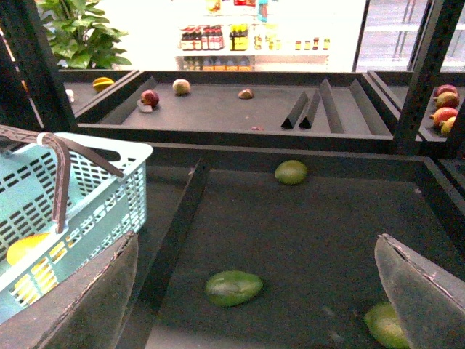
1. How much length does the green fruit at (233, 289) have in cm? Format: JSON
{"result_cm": 9.6}
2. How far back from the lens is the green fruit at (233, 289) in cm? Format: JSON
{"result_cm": 49.8}
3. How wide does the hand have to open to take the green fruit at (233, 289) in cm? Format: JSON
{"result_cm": 6.2}
